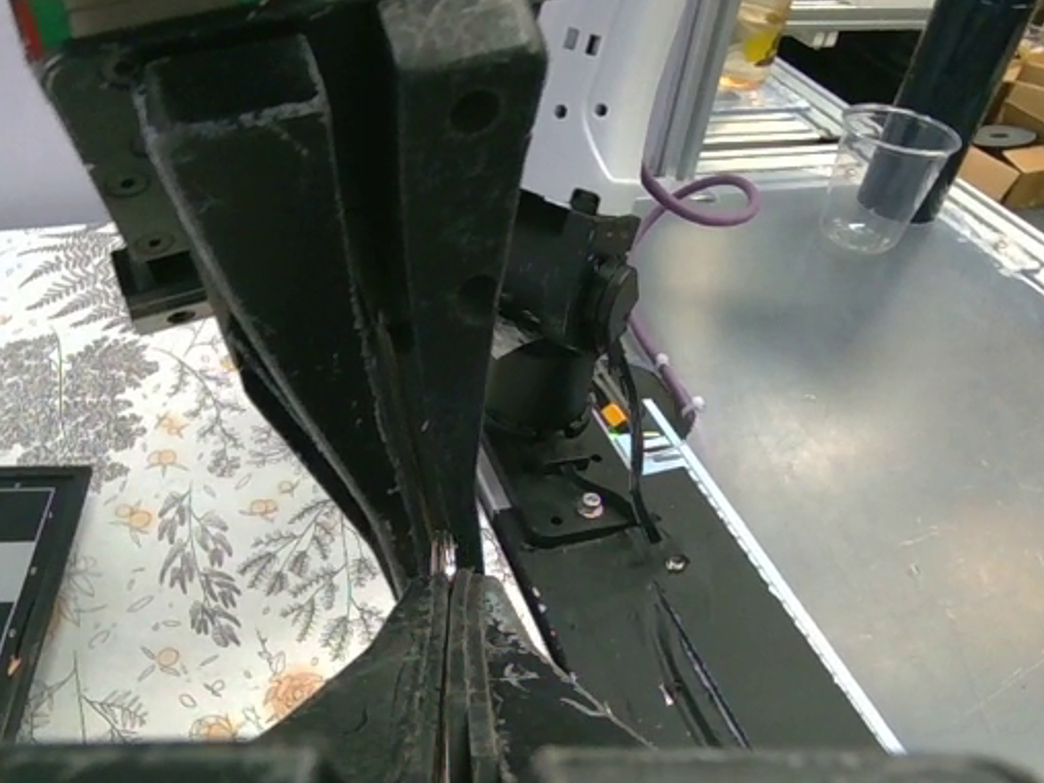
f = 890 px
> Hey, quick question: would the plastic cup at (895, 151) be narrow enough for the gripper if the fingers open to 2 inches?
no
> Which way does the plastic cup need to move, left or right, to be horizontally centred in the photo?
left
